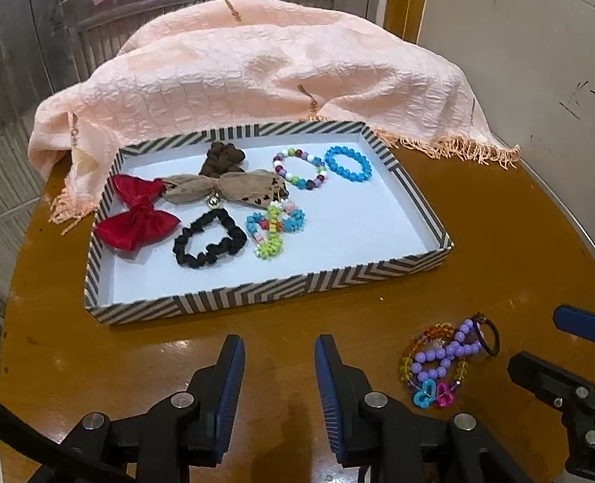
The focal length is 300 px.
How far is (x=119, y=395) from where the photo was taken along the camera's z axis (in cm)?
18.2

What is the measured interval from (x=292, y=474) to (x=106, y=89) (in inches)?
18.54

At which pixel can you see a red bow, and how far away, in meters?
(135, 223), 0.257 meters

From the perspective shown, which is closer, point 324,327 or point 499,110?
point 324,327

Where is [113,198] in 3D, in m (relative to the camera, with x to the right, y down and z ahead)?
(-0.200, -0.051, 0.282)

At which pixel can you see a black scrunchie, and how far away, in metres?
(210, 240), 0.281 metres

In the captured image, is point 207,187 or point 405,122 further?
point 405,122

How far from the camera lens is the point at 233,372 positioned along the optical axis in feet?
0.310

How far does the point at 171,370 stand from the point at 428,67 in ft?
1.688

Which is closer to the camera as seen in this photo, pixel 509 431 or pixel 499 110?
pixel 509 431

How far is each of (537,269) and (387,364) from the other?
263mm

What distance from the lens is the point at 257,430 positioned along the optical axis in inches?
7.06

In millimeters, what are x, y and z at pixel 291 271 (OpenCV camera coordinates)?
(-6, 26, 267)

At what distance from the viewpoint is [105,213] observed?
261 mm

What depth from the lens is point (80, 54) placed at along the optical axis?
17.13 inches

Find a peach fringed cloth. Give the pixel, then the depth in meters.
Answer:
(261, 77), 0.397 meters

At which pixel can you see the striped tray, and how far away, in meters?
(271, 293), 0.232 meters

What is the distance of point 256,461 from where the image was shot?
165 mm

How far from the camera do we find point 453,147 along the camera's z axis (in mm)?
442

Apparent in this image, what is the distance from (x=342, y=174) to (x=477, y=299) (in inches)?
8.33

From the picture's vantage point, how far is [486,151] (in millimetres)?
445
